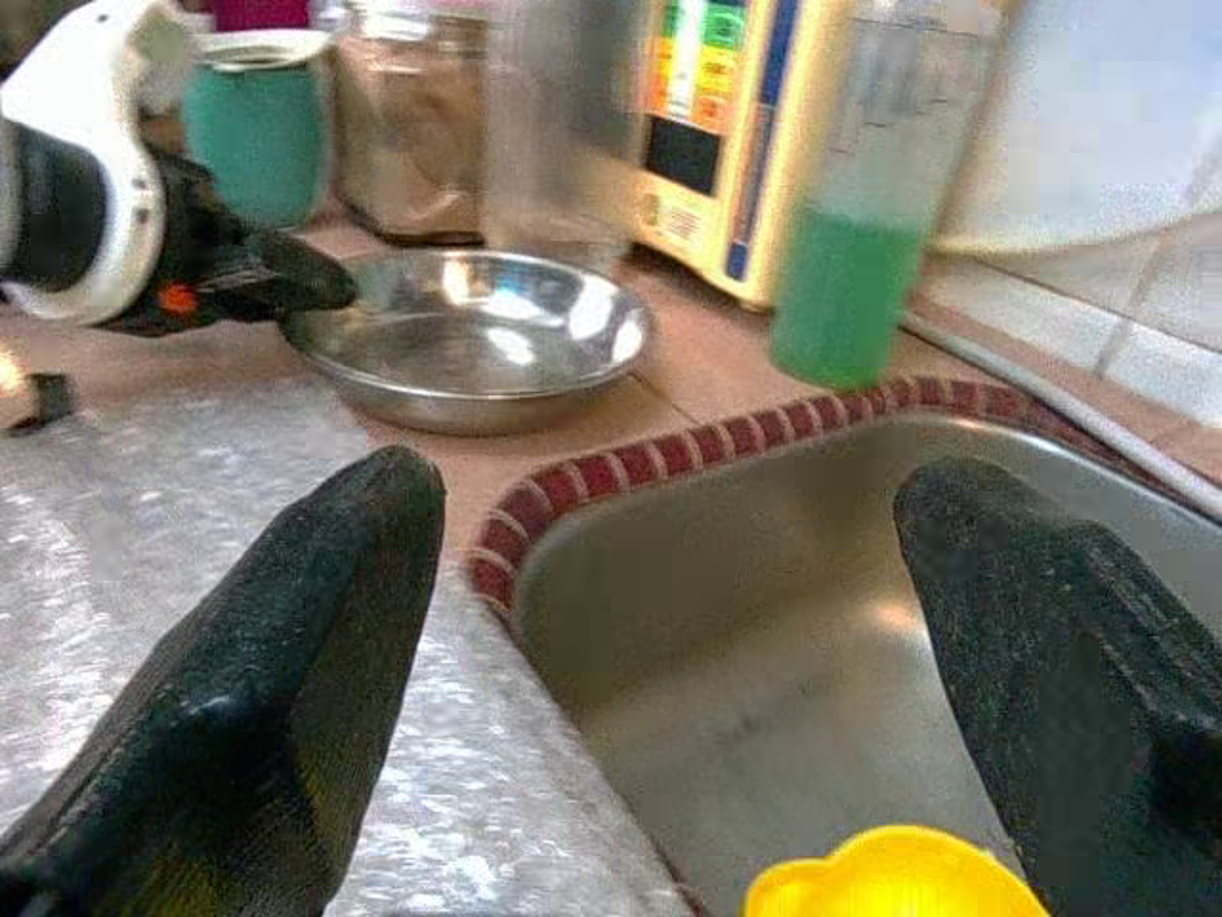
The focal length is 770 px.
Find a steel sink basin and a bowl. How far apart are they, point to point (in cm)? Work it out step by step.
Steel sink basin: at (739, 635), depth ≈ 39.8 cm
Bowl: at (468, 342), depth ≈ 36.3 cm
Difference in the image plane ≈ 19.9 cm
Depth difference = 39.8 − 36.3 = 3.5 cm
Total distance = √(difference in the image plane² + depth difference²) = √(19.9² + 3.5²) = 20.2 cm
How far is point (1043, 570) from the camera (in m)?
0.069
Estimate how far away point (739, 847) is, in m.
0.337
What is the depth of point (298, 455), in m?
0.252
